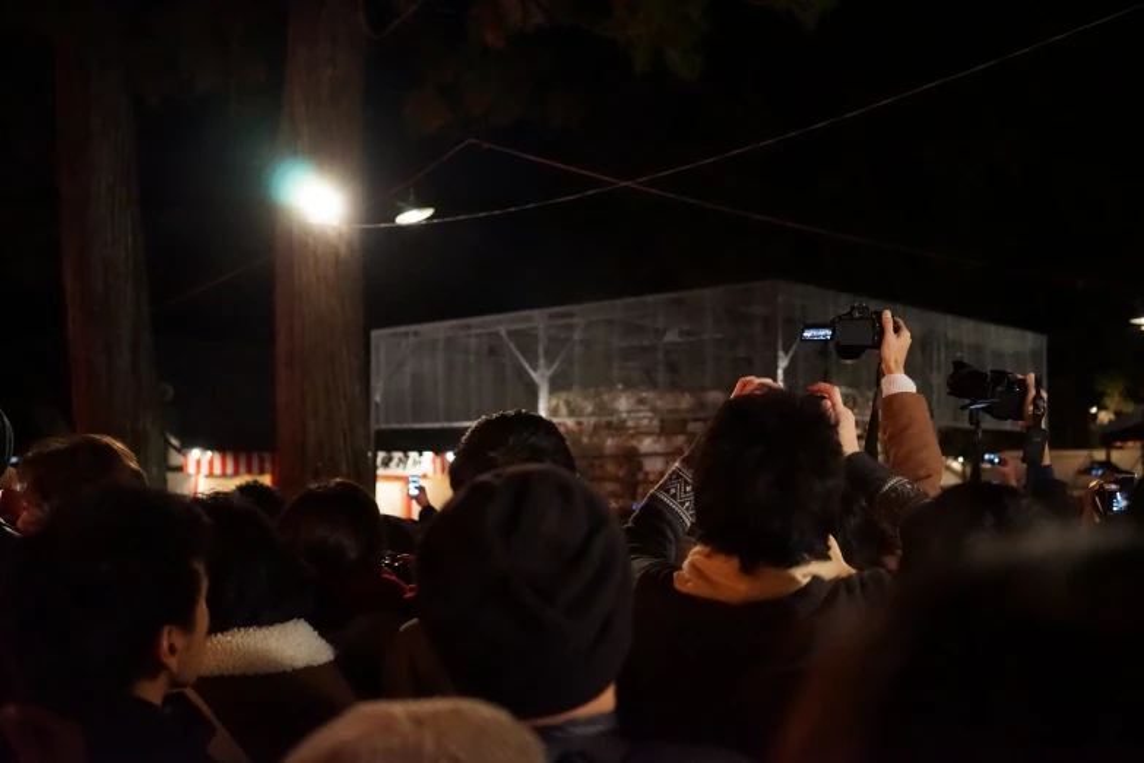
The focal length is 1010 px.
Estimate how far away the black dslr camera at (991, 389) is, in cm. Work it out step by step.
Opposite edges: (946, 381), (1024, 400)
Physical size ≈ 31.3 cm
Apparent size = √((1024 − 946)² + (400 − 381)²) = 80 px
Depth = focal length × physical size / apparent size = 1010 × 31.3 / 80 = 395.2 cm
